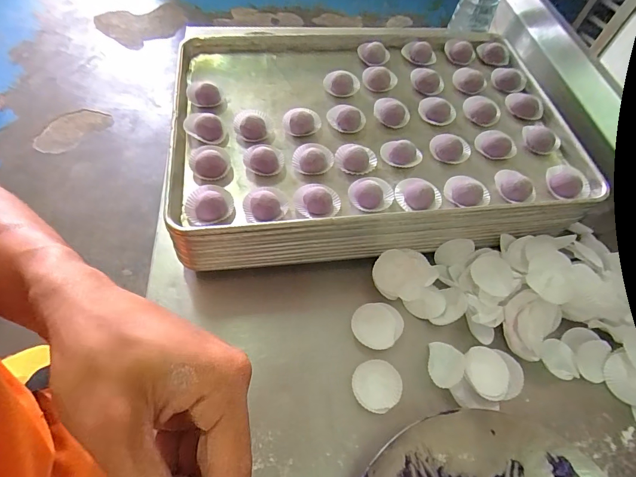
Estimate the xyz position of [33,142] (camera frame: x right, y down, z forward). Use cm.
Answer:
(-134.9, -45.5, 172.1)

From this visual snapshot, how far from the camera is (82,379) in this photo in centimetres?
14.4

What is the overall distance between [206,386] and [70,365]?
2.18 inches

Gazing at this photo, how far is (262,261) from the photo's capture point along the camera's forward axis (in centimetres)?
50.6

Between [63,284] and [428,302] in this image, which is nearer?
[63,284]

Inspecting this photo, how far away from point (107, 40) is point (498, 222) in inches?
92.69

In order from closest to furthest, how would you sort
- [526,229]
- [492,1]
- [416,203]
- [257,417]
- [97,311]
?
1. [97,311]
2. [257,417]
3. [416,203]
4. [526,229]
5. [492,1]

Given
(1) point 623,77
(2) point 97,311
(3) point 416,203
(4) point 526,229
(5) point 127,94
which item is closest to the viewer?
(2) point 97,311

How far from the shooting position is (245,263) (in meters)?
0.506

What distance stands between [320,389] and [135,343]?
1.123ft

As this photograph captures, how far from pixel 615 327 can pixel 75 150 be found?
208.4 centimetres

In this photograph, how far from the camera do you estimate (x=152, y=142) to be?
1.774 metres

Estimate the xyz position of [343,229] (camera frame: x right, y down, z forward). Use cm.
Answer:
(3.3, -1.2, 46.6)

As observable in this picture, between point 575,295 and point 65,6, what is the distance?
9.066 ft

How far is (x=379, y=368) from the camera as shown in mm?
455

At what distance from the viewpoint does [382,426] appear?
0.431 m

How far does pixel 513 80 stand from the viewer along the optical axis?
66.6 centimetres

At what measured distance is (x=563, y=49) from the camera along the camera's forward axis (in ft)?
2.707

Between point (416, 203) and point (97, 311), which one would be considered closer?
point (97, 311)

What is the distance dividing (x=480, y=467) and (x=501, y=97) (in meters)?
0.587

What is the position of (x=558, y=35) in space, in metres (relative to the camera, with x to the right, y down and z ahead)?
(0.532, -0.449, 0.802)

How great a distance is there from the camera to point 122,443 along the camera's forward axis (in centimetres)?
14.1

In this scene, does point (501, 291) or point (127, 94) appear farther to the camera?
point (127, 94)
